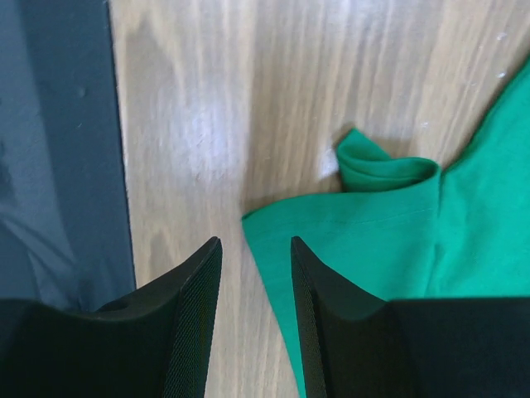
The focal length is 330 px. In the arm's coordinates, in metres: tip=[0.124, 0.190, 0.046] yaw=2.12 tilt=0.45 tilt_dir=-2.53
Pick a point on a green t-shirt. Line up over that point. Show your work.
Green t-shirt: at (412, 230)
Going straight down, the gripper lands at: (258, 214)
Offset right in the picture: about 0.081 m
Offset up in the picture: about -0.006 m
Picture right, in the arm's axes = (cos(yaw), sin(yaw)) = (cos(2.12), sin(2.12)) = (-0.522, 0.853)
Picture up, in the arm's axes = (-sin(yaw), cos(yaw)) = (-0.853, -0.522)
Move = offset right * picture right + offset up * picture up = 0.081 * (-0.522, 0.853) + (-0.006) * (-0.853, -0.522) = (-0.037, 0.072) m
New position = tip + move = (0.124, 0.190) + (-0.037, 0.072) = (0.087, 0.262) m
Length of the move = sqrt((-0.037)^2 + 0.072^2) = 0.081 m
Already lined up (within 0.02 m)? 0.081 >= 0.02, so no
